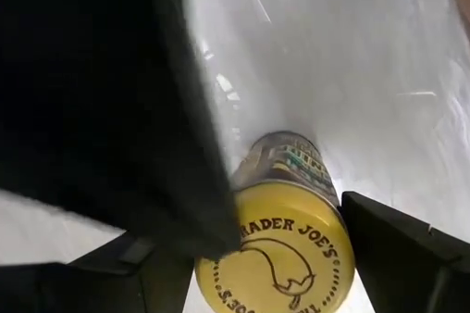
how far away is the yellow lid at (278, 256) from the camera in this shot
It's roughly 9.2 cm from the lens.

